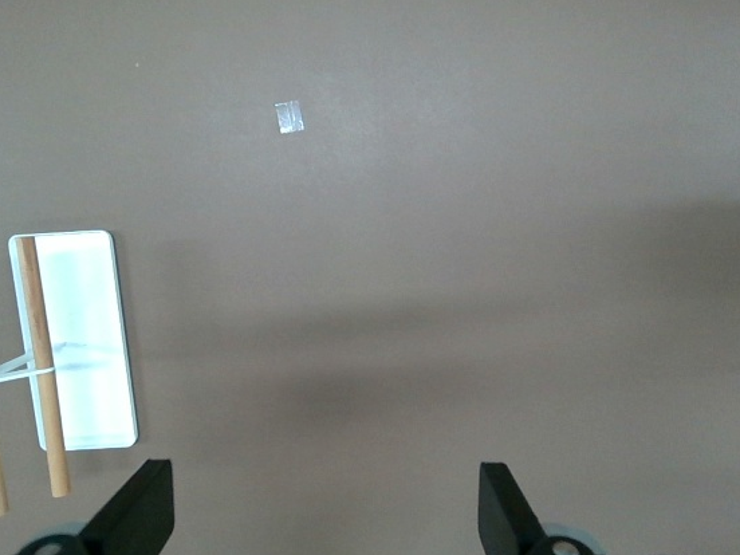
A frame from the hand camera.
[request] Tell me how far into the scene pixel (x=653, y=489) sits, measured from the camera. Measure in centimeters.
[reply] I'd say 60.0 cm.
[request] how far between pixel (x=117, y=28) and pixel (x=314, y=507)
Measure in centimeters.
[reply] Roughly 55.4 cm in a straight line.
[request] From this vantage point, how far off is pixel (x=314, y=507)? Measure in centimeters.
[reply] 59.0 cm, roughly.
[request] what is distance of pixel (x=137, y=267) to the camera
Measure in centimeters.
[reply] 54.8 cm, roughly.
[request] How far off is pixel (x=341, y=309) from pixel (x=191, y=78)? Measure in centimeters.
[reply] Straight line: 28.4 cm.
